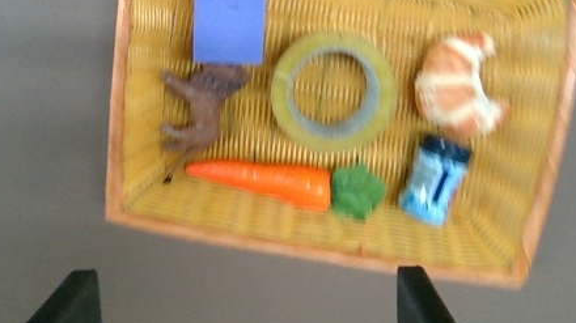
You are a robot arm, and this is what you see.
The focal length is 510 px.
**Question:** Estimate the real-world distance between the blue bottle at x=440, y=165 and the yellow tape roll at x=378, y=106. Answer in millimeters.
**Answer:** 78

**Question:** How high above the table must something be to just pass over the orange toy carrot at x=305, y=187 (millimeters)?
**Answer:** 30

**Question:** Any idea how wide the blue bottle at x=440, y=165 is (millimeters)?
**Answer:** 41

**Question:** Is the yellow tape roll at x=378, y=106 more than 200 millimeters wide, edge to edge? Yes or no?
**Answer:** no

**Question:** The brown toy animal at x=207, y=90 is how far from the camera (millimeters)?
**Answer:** 460

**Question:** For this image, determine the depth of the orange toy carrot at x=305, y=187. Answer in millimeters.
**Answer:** 468

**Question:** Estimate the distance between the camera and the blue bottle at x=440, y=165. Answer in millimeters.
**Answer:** 462

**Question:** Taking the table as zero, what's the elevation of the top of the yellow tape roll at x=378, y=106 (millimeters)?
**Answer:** 23

